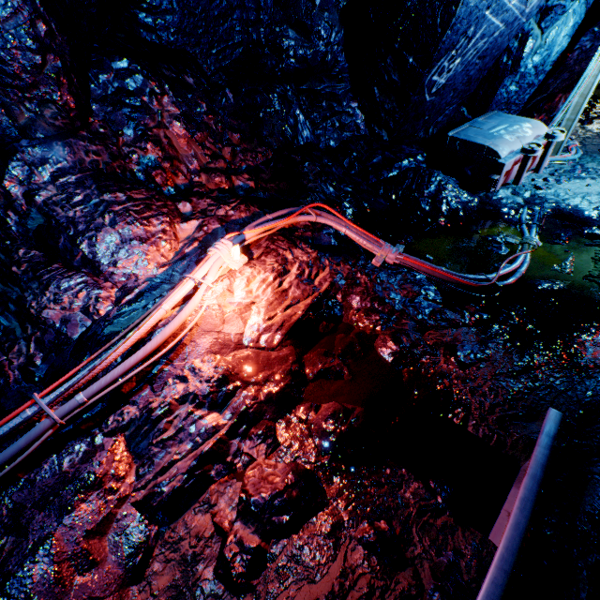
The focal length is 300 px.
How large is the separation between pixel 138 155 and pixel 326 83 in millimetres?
2965

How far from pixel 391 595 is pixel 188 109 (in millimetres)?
4530

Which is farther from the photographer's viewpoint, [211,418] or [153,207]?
[153,207]

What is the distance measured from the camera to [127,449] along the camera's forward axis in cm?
212

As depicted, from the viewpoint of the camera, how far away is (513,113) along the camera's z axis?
5.65m

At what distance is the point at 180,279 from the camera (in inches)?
120

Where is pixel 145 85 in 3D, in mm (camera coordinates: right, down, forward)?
(-1645, -2284, 3199)

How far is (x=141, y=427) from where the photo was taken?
7.15 feet

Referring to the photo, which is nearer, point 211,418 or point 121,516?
point 121,516

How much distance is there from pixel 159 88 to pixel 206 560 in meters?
4.18

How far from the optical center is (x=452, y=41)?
4.19 metres

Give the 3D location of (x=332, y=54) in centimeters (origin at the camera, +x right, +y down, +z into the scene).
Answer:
(45, -345, 422)

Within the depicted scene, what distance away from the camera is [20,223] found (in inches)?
111

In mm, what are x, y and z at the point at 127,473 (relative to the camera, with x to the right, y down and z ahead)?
(-1154, 1161, 2002)

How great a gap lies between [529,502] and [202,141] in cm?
441

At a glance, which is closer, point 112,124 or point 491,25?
point 112,124

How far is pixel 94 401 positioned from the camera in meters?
2.11

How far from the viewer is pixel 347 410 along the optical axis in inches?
89.2

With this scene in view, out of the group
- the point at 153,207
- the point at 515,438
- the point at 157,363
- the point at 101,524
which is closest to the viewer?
the point at 101,524

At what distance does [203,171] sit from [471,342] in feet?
11.5

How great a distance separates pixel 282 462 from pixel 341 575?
2.28 ft

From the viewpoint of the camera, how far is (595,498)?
1747 mm

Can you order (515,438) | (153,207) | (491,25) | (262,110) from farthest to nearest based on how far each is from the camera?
(491,25), (262,110), (153,207), (515,438)
